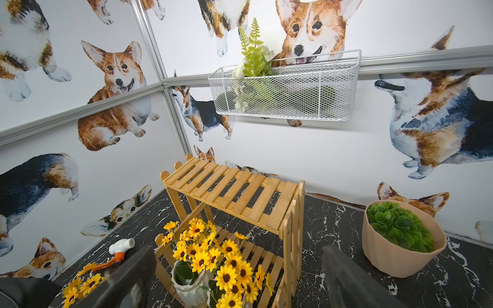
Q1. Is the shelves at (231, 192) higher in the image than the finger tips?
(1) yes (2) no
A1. 1

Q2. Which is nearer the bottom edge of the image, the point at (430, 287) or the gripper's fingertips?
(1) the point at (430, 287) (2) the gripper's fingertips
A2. 1

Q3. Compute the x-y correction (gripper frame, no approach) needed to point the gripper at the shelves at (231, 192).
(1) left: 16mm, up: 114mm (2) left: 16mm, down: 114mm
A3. 2

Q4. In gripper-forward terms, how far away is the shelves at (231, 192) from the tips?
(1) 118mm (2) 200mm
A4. 2

